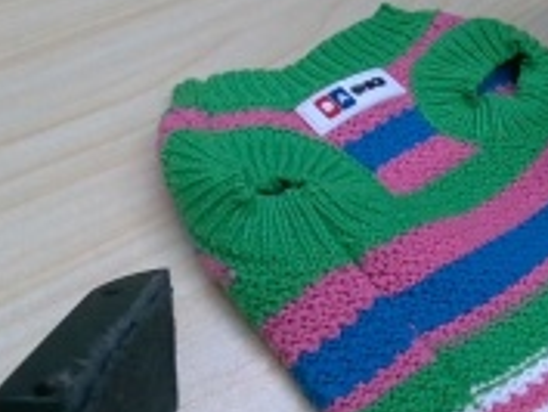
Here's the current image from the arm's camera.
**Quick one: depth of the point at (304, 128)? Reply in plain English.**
I'd say 22.0 cm.

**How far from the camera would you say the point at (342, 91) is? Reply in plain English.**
The camera is 22.6 cm from the point at (342, 91).

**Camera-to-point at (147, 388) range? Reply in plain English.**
Roughly 8.7 cm from the viewpoint.

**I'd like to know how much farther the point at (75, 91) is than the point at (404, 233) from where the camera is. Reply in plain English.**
Looks like 5.2 cm.

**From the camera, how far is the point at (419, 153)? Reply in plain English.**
Close to 21.9 cm.

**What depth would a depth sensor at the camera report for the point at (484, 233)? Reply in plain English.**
19.1 cm or so.

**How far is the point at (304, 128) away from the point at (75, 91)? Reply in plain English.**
About 7.8 cm apart.

